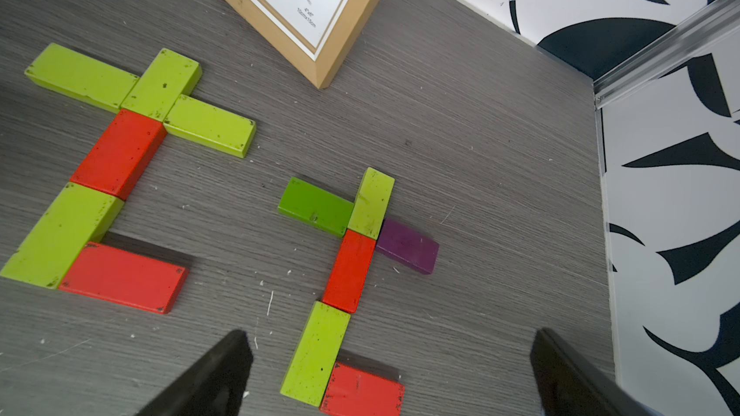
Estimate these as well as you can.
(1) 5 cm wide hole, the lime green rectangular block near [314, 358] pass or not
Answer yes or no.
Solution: Yes
